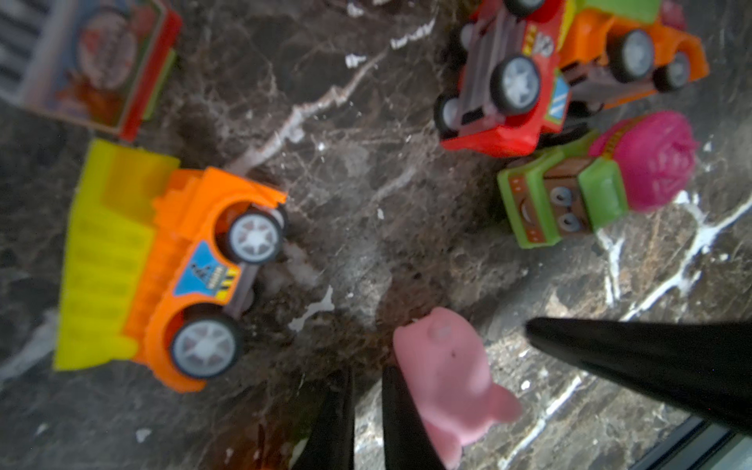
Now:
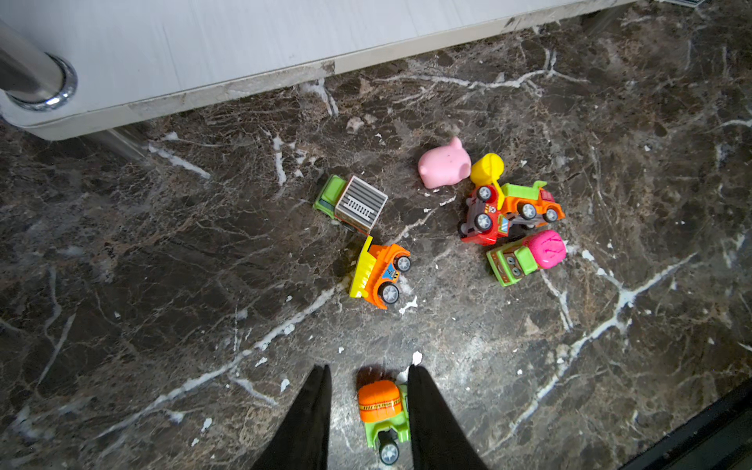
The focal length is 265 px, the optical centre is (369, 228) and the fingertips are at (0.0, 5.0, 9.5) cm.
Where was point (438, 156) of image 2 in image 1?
out of view
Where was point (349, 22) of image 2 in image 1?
out of view
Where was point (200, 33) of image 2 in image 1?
out of view
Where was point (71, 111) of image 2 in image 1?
out of view
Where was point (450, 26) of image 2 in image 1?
out of view
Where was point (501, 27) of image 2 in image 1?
out of view
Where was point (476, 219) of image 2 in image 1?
[497, 79]
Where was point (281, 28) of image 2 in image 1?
out of view
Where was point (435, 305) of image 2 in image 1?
[376, 299]
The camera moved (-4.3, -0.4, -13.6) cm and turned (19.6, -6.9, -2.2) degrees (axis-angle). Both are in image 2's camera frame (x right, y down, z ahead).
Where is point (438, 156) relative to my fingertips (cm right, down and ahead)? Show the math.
Same point in image 1: out of view, so can't triangulate
Depth by eye ≈ 21.1 cm
Right of the camera ≈ 5.5 cm
Down from the camera ≈ -5.4 cm
Offset = (right, down, depth) - fingertips = (5.5, -5.4, 21.1) - (0.0, 5.0, 9.5) = (5.5, -10.4, 11.6) cm
Between the fingers? no
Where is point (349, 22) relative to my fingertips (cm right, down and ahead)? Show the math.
Same point in image 1: out of view, so can't triangulate
Depth by eye ≈ 17.0 cm
Right of the camera ≈ -1.2 cm
Down from the camera ≈ -12.4 cm
Offset = (right, down, depth) - fingertips = (-1.2, -12.4, 17.0) - (0.0, 5.0, 9.5) = (-1.2, -17.4, 7.5) cm
Between the fingers? no
